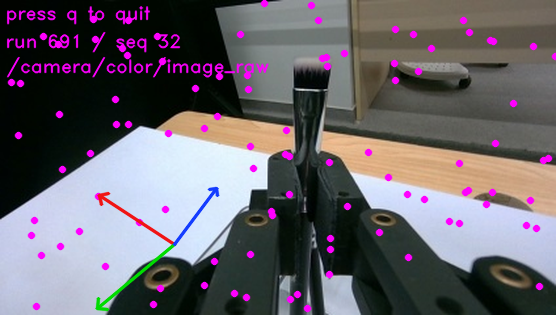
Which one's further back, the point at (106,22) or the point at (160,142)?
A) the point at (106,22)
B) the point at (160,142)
A) the point at (106,22)
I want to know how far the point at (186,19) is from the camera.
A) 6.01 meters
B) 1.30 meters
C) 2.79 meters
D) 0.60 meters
B) 1.30 meters
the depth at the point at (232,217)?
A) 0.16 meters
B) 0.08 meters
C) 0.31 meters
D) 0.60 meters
C) 0.31 meters
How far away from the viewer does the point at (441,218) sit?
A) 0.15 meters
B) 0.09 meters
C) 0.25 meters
C) 0.25 meters
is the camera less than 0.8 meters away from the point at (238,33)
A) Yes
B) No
B) No
